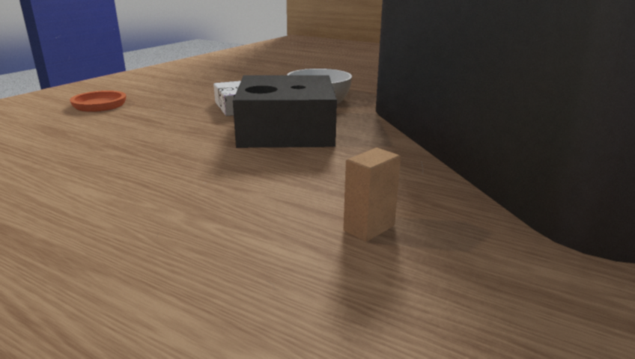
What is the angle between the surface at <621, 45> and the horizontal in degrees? 90 deg
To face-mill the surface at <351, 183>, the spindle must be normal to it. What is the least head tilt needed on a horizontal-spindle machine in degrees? 0 deg
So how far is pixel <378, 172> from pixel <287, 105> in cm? 17.1 cm
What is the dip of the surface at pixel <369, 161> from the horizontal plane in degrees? 0 deg
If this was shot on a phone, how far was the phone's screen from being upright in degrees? 25 deg
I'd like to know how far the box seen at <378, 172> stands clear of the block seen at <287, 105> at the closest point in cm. 13.4 cm
